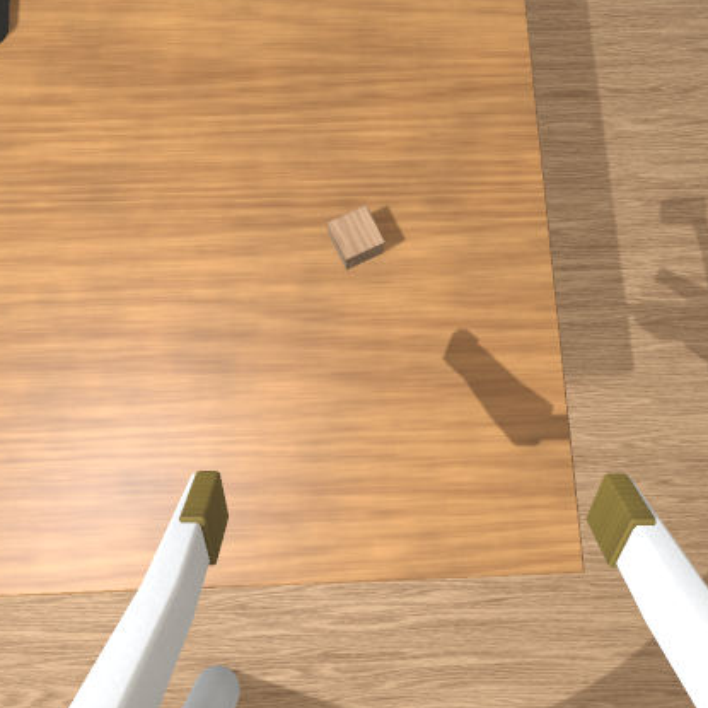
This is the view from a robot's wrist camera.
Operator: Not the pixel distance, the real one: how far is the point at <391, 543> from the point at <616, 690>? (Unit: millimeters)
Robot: around 988 millimeters
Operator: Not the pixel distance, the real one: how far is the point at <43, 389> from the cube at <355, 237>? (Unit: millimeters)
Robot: around 229 millimeters
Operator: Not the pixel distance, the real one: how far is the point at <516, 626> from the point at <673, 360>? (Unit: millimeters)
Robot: around 654 millimeters
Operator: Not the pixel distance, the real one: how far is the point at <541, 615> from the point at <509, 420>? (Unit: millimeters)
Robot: around 864 millimeters
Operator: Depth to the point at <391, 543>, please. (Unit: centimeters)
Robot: around 30.1 centimeters
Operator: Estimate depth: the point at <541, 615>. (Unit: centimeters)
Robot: around 97.1 centimeters
